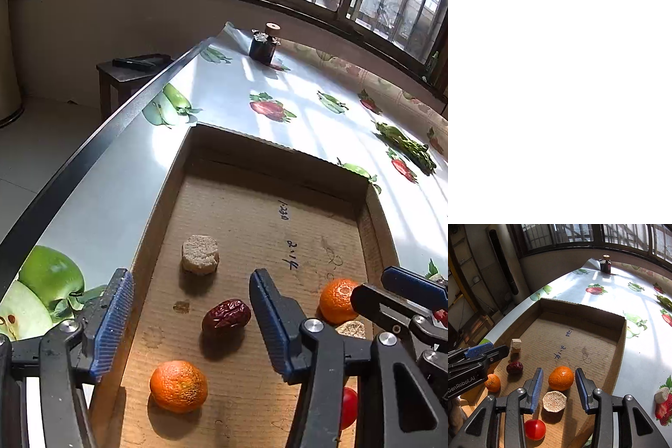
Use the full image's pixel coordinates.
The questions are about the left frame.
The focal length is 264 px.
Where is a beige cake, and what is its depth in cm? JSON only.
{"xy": [200, 254], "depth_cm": 17.5}
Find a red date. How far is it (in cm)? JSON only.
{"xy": [227, 318], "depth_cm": 14.6}
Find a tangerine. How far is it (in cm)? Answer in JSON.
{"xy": [179, 386], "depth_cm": 11.1}
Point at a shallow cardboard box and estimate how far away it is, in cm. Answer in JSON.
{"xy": [272, 152], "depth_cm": 24.3}
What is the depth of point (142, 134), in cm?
24.7
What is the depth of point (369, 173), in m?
0.311
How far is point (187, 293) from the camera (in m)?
0.173
